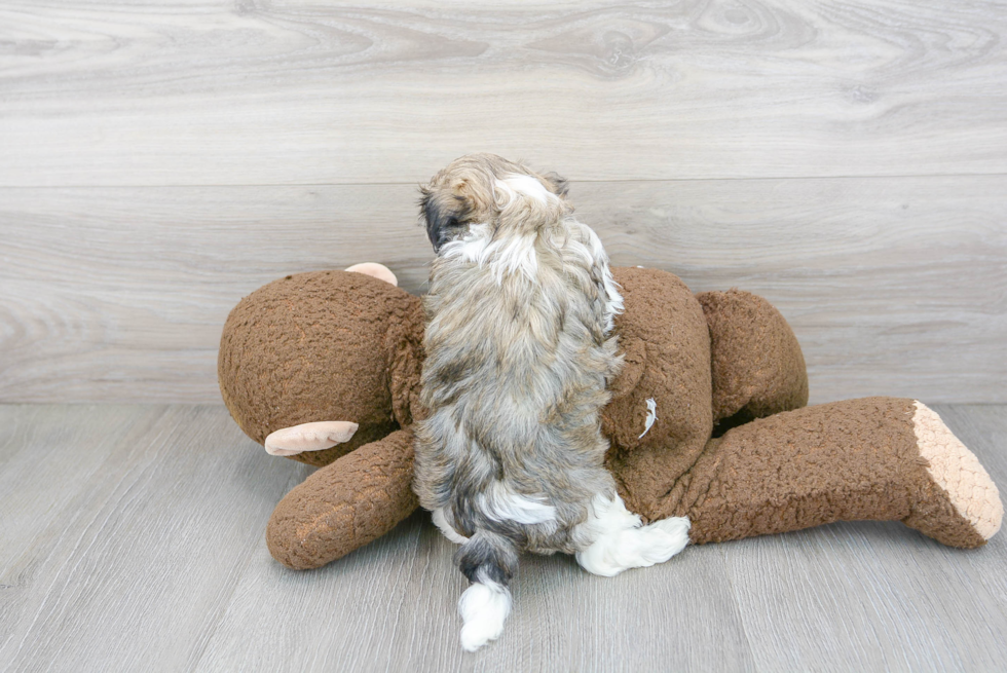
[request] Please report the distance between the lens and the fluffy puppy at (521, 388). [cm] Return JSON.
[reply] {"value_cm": 62.2}
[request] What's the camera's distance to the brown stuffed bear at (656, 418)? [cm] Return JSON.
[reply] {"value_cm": 67.1}
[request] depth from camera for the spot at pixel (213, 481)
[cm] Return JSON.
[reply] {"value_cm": 79.2}
